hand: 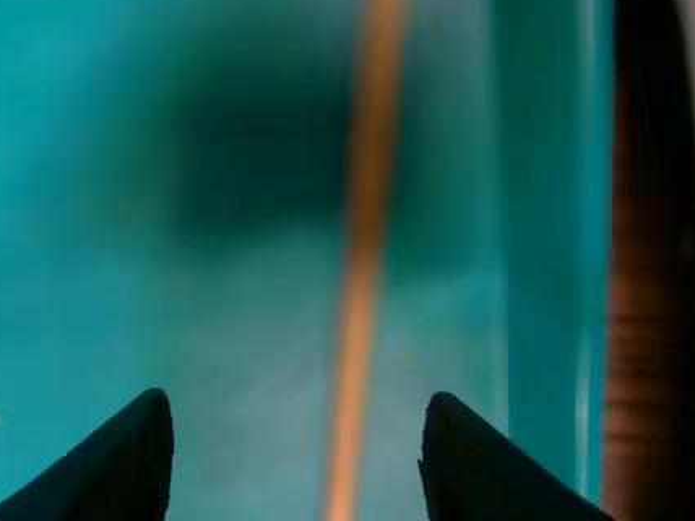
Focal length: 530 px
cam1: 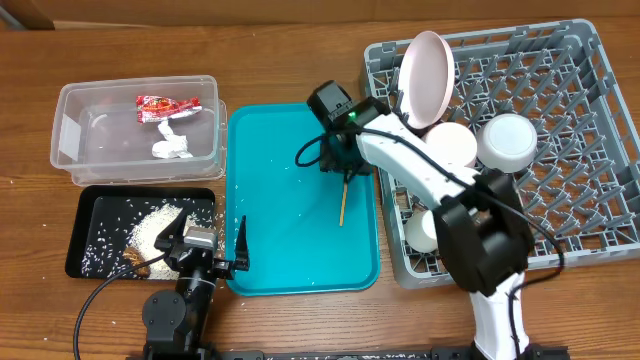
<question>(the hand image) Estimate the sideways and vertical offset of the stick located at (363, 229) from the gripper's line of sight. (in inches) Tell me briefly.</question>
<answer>I'd say 0.6 in to the right and 0.7 in up.</answer>
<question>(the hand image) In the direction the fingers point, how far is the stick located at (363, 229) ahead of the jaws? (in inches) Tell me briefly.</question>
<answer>1.6 in from the fingertips.</answer>
